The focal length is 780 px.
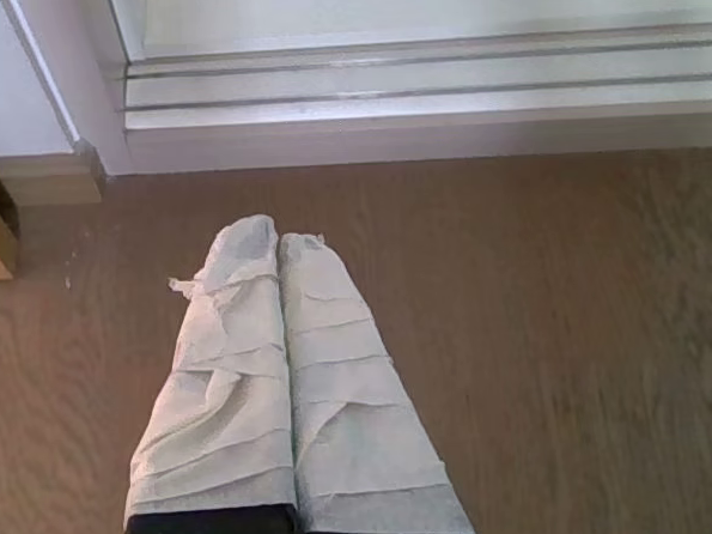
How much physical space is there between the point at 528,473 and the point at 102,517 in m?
0.363

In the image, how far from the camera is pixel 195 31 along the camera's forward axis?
791 mm

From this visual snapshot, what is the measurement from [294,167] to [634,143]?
0.330m

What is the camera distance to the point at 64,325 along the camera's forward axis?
712 mm

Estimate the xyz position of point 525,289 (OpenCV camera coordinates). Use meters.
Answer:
(0.153, 0.021, 0.765)

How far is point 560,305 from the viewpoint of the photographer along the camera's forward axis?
0.760 m

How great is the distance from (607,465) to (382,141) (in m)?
0.354

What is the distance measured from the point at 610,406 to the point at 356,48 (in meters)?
0.408

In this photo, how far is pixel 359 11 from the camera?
0.810m

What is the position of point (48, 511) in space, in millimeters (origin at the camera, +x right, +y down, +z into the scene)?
(-264, 214, 636)

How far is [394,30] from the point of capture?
801 millimetres

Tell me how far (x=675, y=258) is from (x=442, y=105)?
25.6cm

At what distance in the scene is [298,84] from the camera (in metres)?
0.769

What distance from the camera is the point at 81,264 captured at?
2.432 ft

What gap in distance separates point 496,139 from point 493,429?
28.3 cm

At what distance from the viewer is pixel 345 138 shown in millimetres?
784

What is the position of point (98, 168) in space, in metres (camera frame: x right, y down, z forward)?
(-0.257, -0.100, 0.753)

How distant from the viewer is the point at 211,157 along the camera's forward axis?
785 mm
